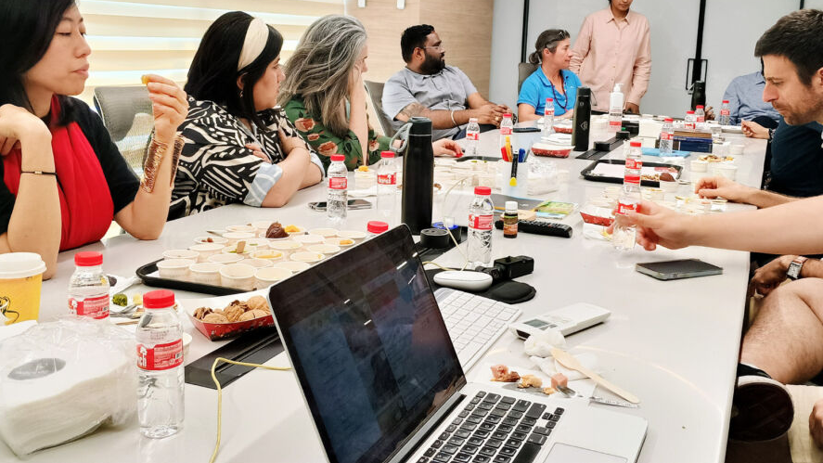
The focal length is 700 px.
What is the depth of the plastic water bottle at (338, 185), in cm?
192.2
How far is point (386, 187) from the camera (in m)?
2.191
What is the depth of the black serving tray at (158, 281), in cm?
135.7
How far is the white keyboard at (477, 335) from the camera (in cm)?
126.1
